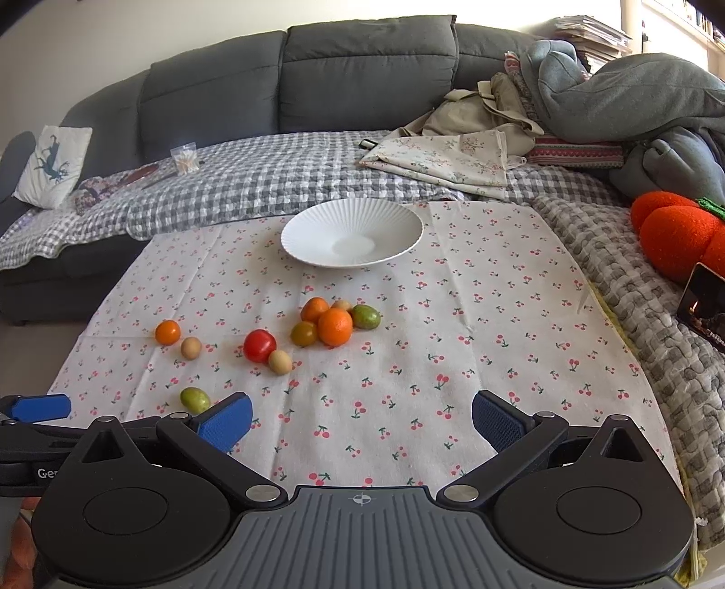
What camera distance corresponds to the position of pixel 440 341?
36.7cm

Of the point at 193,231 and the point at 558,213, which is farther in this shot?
the point at 193,231

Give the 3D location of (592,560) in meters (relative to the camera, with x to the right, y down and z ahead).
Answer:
(0.035, 0.038, 0.033)

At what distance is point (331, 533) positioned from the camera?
0.047 meters

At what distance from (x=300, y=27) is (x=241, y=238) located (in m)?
0.970

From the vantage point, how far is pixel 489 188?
0.598 m

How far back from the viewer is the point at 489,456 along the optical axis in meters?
0.262

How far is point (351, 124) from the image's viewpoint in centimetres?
94.5

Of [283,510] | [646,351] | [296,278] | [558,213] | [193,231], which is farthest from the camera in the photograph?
[193,231]

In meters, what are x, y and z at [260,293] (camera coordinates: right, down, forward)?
(-0.143, -0.027, 0.457)

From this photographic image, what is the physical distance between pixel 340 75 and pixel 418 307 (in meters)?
0.892

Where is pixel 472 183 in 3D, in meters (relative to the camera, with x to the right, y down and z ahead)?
(0.215, -0.256, 0.608)

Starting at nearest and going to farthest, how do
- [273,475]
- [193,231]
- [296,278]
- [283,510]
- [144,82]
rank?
1. [283,510]
2. [273,475]
3. [296,278]
4. [193,231]
5. [144,82]

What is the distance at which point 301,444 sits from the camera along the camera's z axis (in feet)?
0.945

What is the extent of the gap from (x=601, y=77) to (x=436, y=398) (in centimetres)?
79.0

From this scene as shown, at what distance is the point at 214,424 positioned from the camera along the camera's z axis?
3.80 inches

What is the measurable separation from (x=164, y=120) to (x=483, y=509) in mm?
1400

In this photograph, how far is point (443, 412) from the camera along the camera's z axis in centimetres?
30.5

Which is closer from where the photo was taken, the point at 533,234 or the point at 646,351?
the point at 646,351

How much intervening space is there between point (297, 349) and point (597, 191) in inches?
28.11

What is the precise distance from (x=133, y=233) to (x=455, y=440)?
767mm

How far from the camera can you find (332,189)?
0.620 metres

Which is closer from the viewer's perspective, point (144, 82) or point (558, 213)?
point (558, 213)
